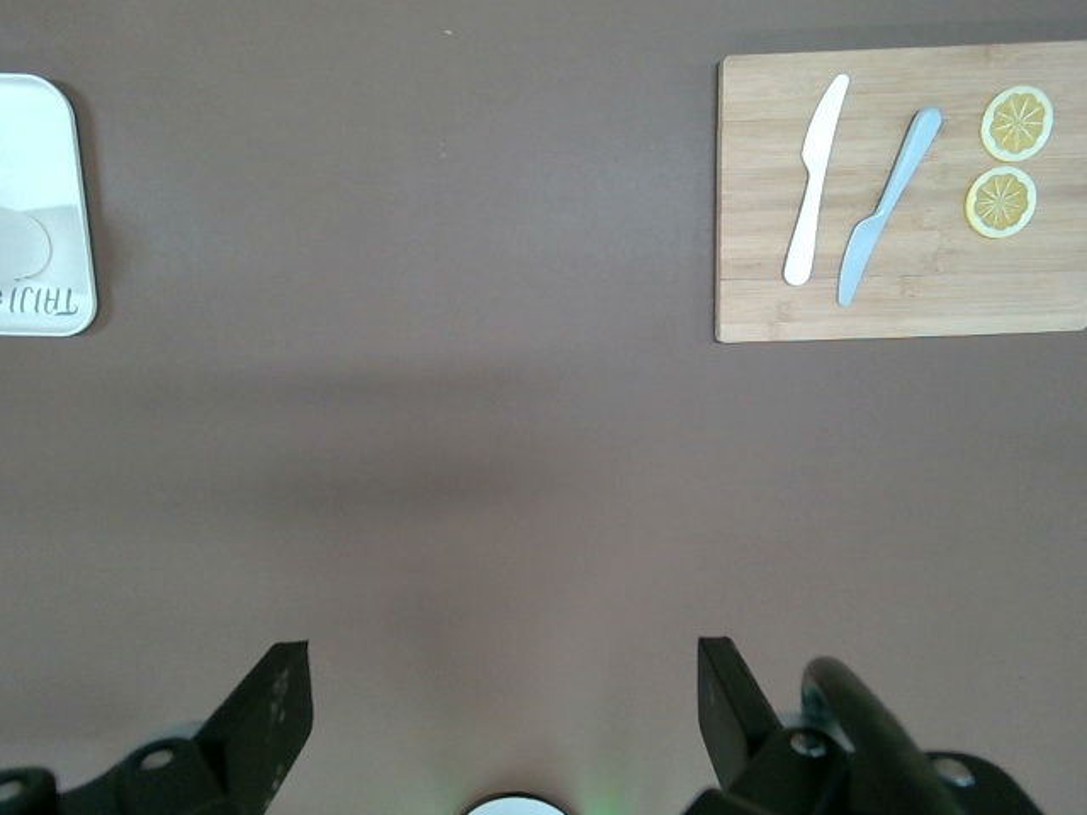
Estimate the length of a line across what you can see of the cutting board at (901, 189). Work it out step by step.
Physical span ≈ 24.2 cm
Edge pixels: (897, 49), (906, 334)
Span in the image = sqrt((906 - 897)^2 + (334 - 49)^2) = 285 px
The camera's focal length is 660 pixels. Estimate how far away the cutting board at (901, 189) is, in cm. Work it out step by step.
Distance = focal length * physical span / span in the image = 660 * 24.2 / 285 = 56.0 cm
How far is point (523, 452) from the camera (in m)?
0.62
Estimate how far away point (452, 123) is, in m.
0.57
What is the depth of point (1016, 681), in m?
0.67
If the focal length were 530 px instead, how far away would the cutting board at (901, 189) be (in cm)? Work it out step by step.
Distance = focal length * physical span / span in the image = 530 * 24.2 / 285 = 45.0 cm
